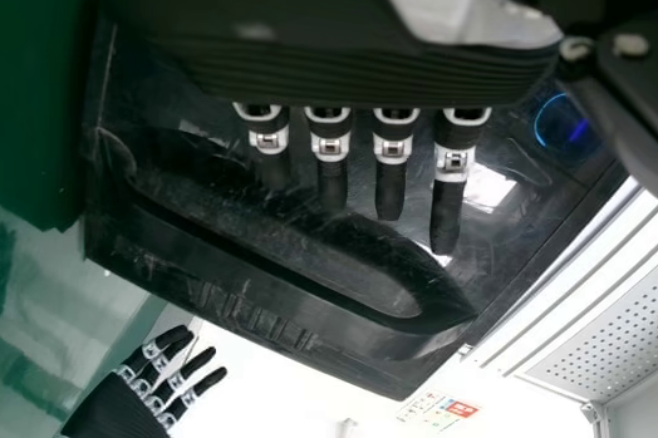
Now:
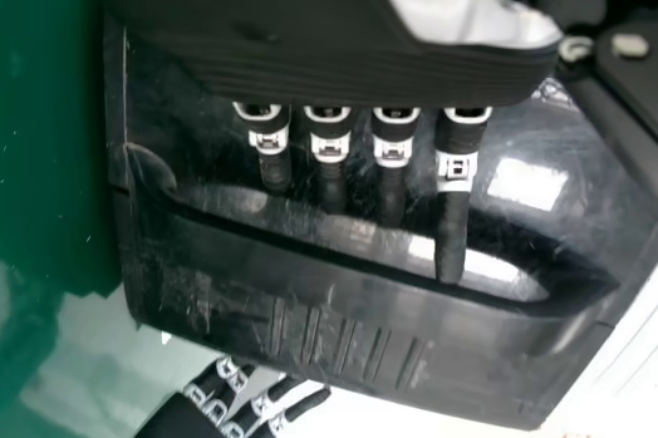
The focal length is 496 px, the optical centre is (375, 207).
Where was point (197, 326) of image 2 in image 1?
[141, 273]
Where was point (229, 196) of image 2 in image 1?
[178, 187]
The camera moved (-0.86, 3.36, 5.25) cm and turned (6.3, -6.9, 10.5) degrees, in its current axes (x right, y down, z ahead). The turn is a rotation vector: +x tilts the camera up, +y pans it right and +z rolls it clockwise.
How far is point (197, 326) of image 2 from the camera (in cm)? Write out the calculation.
In image 1: (141, 273)
Lens distortion: too large to triangulate
Depth by eye ≈ 23.7 cm
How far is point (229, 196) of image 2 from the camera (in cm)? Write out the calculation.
In image 1: (178, 187)
Lens distortion: too large to triangulate
Depth by eye ≈ 19.1 cm
